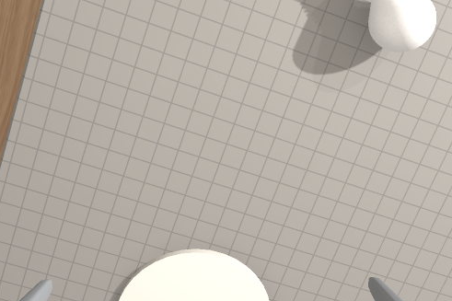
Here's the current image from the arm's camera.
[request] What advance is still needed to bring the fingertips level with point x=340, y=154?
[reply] 12.6 centimetres
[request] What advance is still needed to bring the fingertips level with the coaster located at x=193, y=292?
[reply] 12.2 centimetres
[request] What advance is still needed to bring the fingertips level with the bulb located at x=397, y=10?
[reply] 9.5 centimetres
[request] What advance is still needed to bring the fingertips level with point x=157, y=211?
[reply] 12.4 centimetres
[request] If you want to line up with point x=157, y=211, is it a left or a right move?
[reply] left
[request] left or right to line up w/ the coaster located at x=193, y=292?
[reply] left
